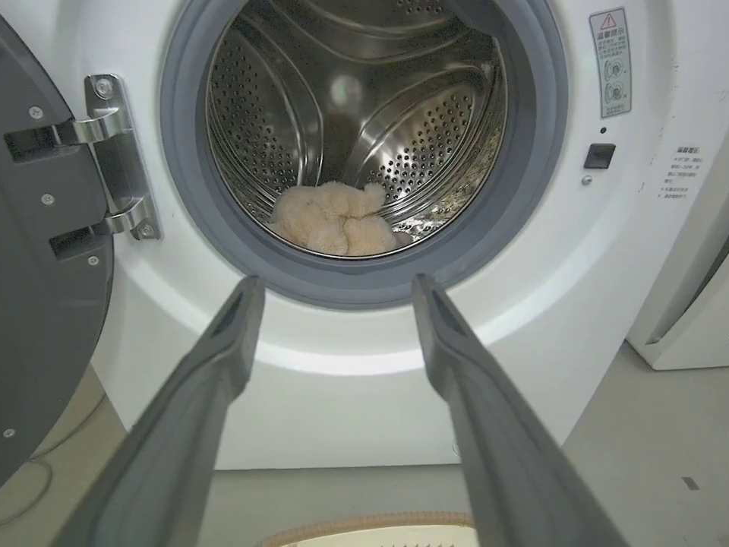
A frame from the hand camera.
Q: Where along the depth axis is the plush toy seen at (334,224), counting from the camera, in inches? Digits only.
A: 19.7
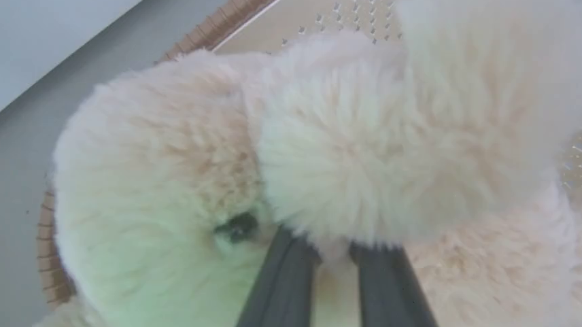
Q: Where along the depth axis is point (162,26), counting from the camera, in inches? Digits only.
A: 13.6
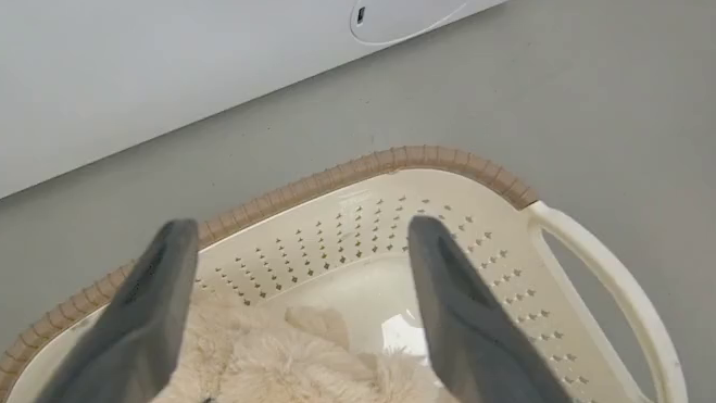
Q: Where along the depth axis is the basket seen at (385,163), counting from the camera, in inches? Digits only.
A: 10.5
